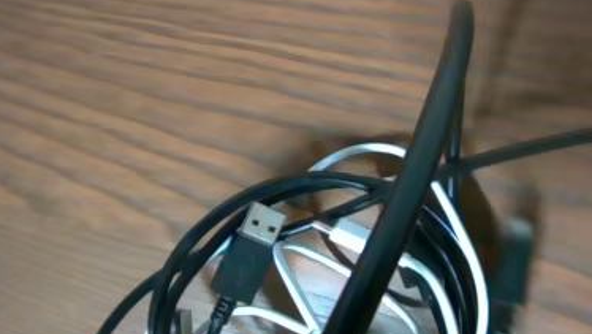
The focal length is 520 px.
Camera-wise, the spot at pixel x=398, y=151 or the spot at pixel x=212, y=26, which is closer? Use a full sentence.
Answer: From the camera's viewpoint, the closer of the spot at pixel x=398, y=151 and the spot at pixel x=212, y=26 is the spot at pixel x=398, y=151.
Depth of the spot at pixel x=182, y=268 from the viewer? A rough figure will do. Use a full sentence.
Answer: The distance from the camera to the spot at pixel x=182, y=268 is 175 mm.
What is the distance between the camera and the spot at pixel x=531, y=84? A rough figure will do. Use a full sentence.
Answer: The depth of the spot at pixel x=531, y=84 is 176 mm.
